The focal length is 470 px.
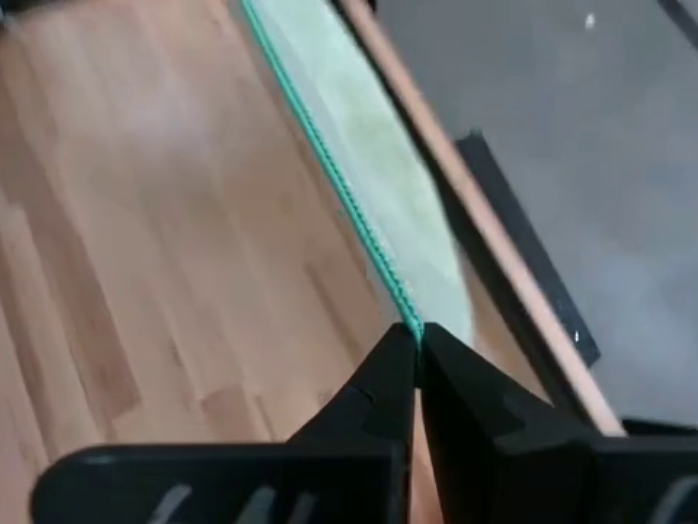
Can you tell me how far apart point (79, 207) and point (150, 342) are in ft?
0.52

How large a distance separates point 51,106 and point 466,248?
0.46 meters

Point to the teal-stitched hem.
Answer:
(336,173)

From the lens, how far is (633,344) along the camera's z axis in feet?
4.16

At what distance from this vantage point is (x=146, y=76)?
0.52 meters

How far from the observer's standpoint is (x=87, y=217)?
1.564ft

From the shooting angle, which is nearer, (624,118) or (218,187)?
(218,187)

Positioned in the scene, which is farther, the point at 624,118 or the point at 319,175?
the point at 624,118

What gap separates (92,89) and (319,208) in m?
0.28

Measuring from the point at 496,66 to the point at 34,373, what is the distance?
60.69 inches

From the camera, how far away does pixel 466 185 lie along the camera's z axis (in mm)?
471

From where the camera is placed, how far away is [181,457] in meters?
0.04

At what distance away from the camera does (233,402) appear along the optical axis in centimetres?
42.2

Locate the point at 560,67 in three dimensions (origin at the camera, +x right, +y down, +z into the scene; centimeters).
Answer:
(70.5, -64.5, 152.4)

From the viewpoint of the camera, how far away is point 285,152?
48.8 cm

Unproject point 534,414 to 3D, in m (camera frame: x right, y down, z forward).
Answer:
(0.025, 0.021, 0.062)

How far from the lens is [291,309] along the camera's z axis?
0.44m

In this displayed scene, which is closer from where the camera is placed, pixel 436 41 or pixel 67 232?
pixel 67 232
